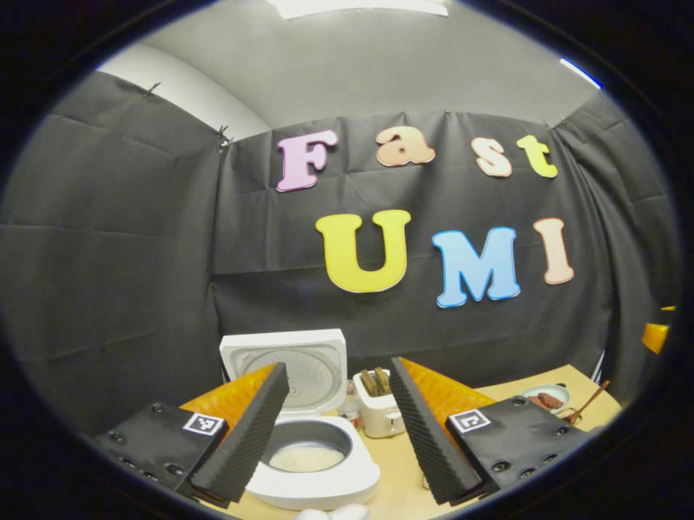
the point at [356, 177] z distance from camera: 93.1 cm
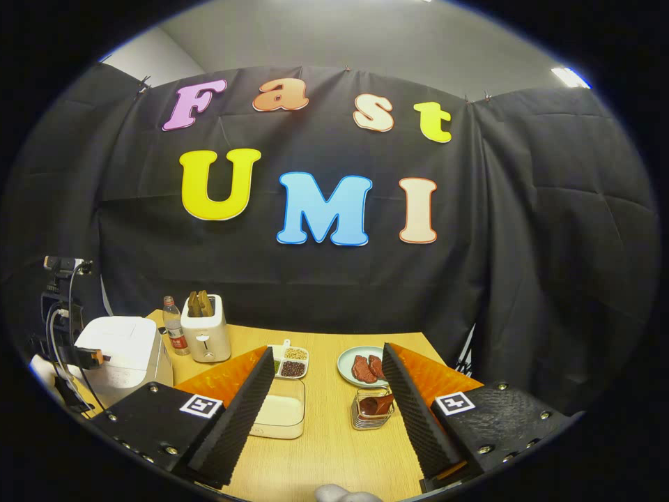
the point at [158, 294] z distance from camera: 72.5 cm
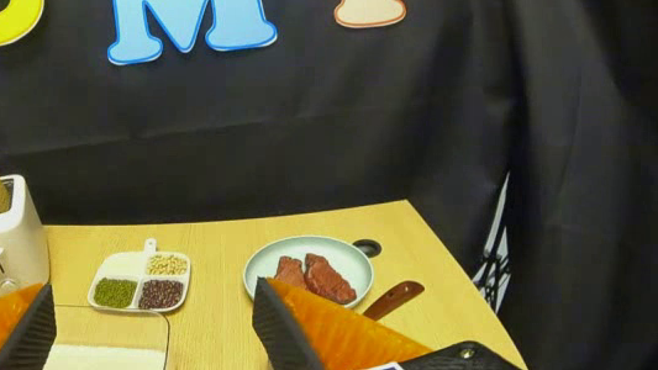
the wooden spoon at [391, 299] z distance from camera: 37.9 cm
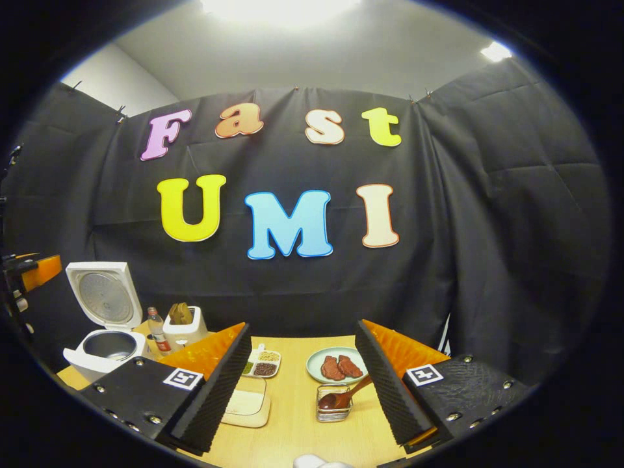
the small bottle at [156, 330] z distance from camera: 44.1 cm
